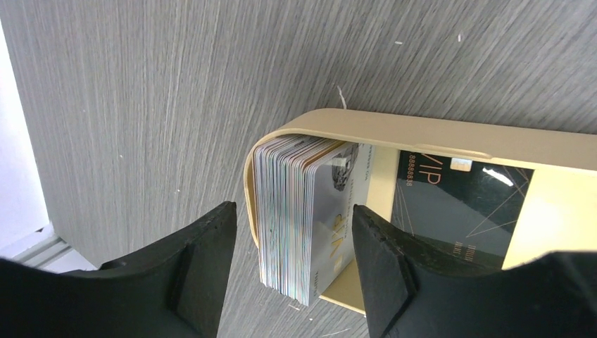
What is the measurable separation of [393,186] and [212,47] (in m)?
0.14

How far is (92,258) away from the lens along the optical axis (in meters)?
0.46

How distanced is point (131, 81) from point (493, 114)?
243 mm

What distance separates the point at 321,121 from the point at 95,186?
0.32 metres

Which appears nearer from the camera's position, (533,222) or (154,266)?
(154,266)

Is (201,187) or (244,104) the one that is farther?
(201,187)

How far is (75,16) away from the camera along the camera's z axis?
0.23 metres

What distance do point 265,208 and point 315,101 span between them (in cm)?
6.8

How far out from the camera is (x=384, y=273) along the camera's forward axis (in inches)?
3.57

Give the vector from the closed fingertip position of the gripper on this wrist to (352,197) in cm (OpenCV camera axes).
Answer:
(3.0, -0.4, 0.8)

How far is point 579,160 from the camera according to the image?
0.10 m

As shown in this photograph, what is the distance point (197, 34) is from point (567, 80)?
7.36 inches

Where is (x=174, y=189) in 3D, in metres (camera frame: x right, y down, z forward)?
(-0.110, 0.017, 0.272)

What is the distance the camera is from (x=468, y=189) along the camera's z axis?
0.15 metres

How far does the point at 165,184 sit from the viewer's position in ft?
0.90

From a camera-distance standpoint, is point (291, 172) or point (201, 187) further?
point (201, 187)

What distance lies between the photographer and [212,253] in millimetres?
104

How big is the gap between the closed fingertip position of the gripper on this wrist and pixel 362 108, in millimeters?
63

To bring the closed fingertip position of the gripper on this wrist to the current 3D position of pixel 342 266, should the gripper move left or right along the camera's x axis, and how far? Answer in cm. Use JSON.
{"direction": "right", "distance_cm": 2.9}

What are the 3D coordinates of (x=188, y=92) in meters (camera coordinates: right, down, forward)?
(-0.077, -0.055, 0.211)

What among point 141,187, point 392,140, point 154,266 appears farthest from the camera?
point 141,187

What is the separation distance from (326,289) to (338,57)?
5.02 inches

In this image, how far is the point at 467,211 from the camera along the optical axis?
5.96 inches

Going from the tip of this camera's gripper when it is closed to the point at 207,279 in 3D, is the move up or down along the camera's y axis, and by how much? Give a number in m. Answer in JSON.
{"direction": "down", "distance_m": 0.017}

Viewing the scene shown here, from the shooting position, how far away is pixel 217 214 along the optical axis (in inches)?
4.78

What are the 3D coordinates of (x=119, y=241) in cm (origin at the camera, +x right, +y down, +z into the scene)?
(-22.6, 8.9, 38.1)

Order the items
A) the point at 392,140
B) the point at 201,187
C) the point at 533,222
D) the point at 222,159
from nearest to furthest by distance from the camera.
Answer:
the point at 392,140 < the point at 533,222 < the point at 222,159 < the point at 201,187
